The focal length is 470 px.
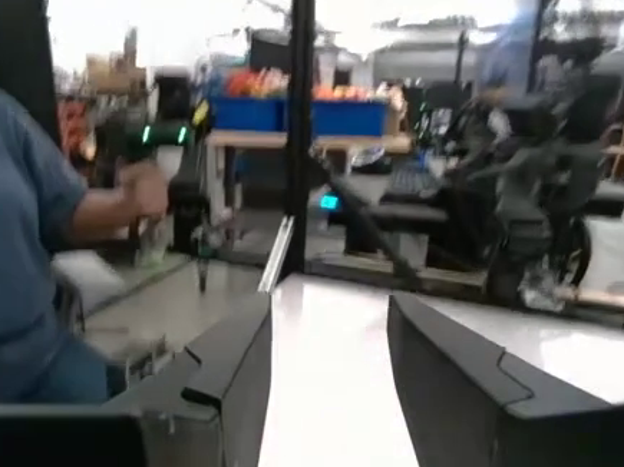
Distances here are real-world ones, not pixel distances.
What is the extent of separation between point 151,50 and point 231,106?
1456mm

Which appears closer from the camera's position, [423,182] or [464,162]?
[464,162]

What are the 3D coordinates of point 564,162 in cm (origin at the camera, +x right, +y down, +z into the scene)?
(29.8, -8.4, 57.3)

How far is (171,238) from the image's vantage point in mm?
894

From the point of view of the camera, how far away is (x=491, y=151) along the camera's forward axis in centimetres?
58.5

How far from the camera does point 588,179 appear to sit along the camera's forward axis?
0.586 meters

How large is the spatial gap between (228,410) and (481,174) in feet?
1.888

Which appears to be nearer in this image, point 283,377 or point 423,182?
point 283,377

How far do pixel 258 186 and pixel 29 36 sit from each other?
1516 mm

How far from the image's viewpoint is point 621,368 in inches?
22.07

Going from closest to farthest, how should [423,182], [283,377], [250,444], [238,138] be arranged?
[250,444] → [283,377] → [423,182] → [238,138]

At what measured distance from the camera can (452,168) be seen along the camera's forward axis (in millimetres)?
600

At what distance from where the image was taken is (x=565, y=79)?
597 millimetres

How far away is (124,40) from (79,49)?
12.56 inches

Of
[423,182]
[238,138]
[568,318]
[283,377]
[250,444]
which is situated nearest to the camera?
[250,444]

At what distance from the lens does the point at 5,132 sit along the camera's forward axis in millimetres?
594

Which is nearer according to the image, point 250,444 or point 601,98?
point 250,444

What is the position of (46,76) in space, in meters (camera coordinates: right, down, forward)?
(-0.880, -0.521, 1.480)

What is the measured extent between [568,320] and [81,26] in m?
3.524

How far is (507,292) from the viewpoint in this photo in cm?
70.1

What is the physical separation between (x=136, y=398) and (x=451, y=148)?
2.032ft

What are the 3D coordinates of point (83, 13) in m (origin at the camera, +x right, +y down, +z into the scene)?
(-1.585, -1.530, 3.116)

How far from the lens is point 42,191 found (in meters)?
0.637
